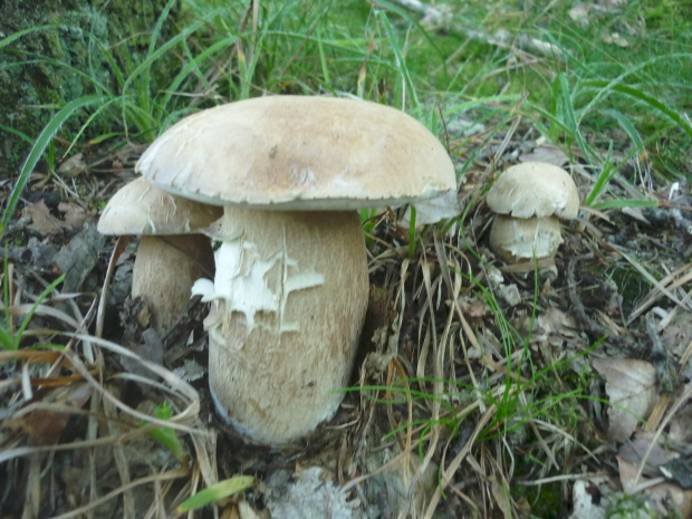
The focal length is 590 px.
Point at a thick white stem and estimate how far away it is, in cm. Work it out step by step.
Position in the image: (285, 317)
Endpoints: (267, 442), (298, 212)
Apparent span = √((298 - 267)² + (442 - 212)²) = 232 px
Actual span ≈ 10.6 cm
Depth = focal length · actual span / apparent span = 590 · 10.6 / 232 = 27.0 cm
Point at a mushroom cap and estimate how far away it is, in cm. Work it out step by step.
Position in the image: (299, 156)
Endpoints: (143, 154), (451, 161)
Apparent span = √((451 - 143)² + (161 - 154)²) = 308 px
Actual span ≈ 11.7 cm
Depth = focal length · actual span / apparent span = 590 · 11.7 / 308 = 22.4 cm
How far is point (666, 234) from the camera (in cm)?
38.2
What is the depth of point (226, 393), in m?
0.28
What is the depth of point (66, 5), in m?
0.38
